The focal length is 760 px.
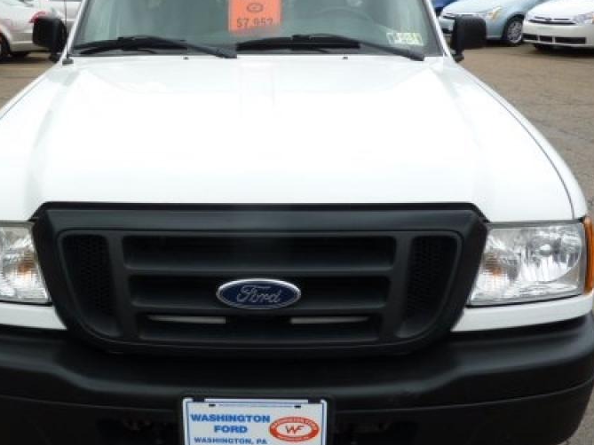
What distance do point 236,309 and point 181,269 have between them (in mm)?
172

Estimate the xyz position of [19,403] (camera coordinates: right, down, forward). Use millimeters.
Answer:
(-726, 475, 1951)

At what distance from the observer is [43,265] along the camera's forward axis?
193cm

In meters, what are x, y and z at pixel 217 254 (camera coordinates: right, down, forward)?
(-0.20, 0.08, 1.91)

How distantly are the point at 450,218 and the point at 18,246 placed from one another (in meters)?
1.13

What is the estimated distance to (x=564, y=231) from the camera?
6.99ft

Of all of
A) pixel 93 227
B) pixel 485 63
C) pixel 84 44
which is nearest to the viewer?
pixel 93 227

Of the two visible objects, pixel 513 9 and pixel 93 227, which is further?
pixel 513 9

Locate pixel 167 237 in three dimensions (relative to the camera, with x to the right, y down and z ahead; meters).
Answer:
(-0.32, 0.04, 1.88)

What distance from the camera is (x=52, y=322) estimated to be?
198cm

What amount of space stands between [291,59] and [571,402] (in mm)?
1688

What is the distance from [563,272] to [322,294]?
686mm

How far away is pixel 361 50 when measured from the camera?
327 centimetres

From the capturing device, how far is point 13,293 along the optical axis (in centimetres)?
200

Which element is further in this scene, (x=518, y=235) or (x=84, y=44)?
(x=84, y=44)

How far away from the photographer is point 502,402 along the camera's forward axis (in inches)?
79.6

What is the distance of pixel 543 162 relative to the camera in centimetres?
223

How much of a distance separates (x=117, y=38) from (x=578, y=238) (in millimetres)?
2120

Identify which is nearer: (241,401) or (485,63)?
(241,401)

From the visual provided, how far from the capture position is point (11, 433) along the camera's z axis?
6.58 feet

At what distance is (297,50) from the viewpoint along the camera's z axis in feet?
10.6

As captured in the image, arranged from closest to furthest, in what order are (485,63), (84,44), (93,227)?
(93,227), (84,44), (485,63)

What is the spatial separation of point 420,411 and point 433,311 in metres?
0.25
